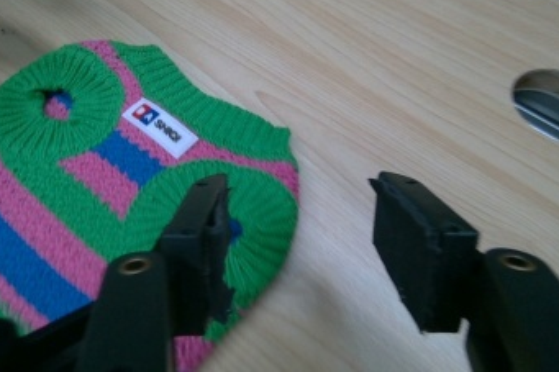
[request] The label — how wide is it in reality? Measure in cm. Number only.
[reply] 1.4
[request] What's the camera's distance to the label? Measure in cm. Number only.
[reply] 17.0
